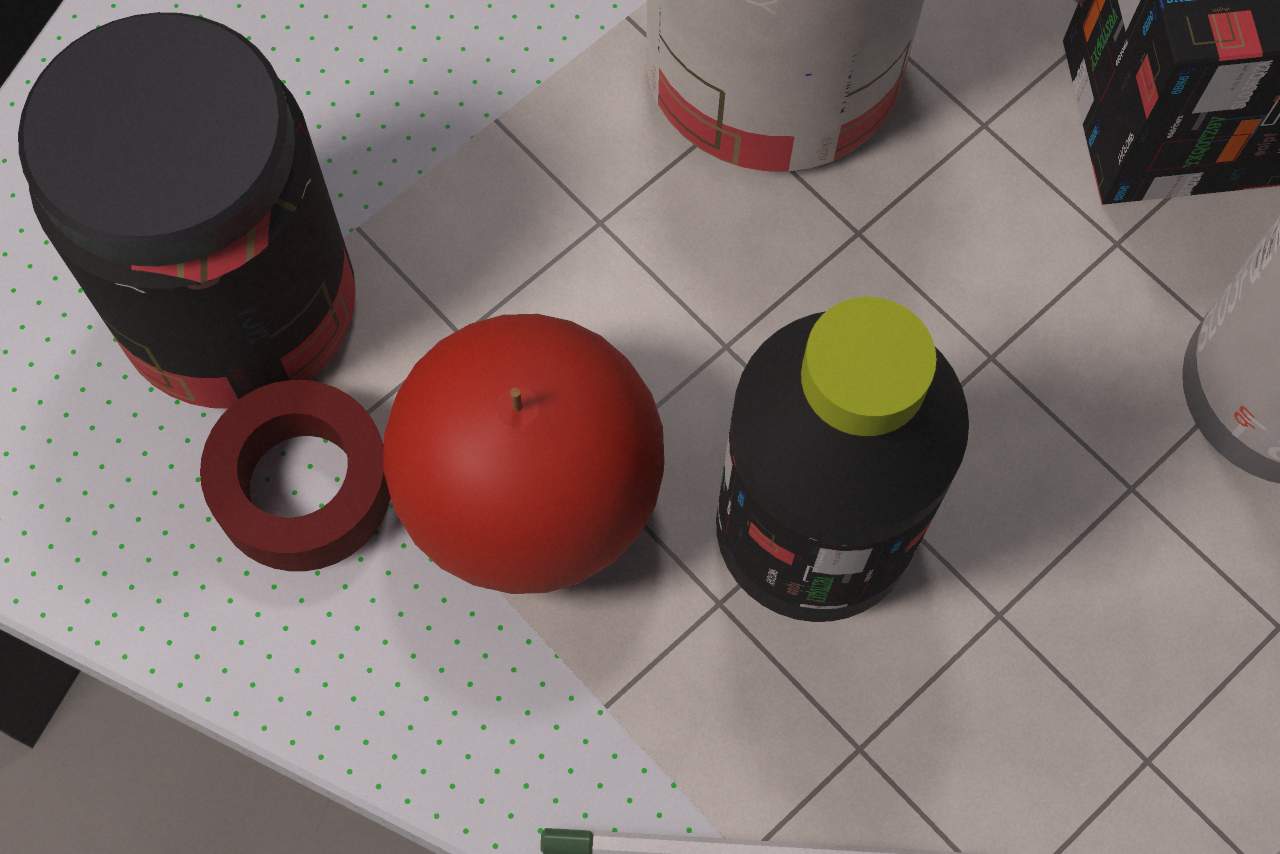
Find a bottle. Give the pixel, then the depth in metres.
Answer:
[838, 458], 0.429 metres

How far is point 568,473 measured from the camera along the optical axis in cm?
46.9

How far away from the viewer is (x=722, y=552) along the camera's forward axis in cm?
52.9

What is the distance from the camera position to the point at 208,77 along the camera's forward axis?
1.510 feet

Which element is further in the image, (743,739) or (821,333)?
(743,739)

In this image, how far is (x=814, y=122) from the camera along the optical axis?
54.4 cm

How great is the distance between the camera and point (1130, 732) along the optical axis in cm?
51.4

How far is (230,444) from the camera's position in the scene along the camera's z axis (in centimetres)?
52.3

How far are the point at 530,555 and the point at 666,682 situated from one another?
6.9 cm

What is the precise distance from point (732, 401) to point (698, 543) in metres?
0.047

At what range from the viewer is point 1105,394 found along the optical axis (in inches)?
21.69

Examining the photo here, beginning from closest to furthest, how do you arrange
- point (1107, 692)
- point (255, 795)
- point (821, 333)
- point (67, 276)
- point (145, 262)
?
point (821, 333), point (145, 262), point (1107, 692), point (67, 276), point (255, 795)

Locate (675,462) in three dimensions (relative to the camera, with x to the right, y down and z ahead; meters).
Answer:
(0.011, 0.011, 0.542)

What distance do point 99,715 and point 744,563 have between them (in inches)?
37.58

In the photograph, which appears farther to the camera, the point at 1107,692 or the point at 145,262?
the point at 1107,692

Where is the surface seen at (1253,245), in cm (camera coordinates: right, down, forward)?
(19.4, -5.8, 56.9)

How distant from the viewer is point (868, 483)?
432 mm

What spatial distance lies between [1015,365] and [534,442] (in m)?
0.169

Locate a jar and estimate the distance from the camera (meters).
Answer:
[189,205], 0.447 meters
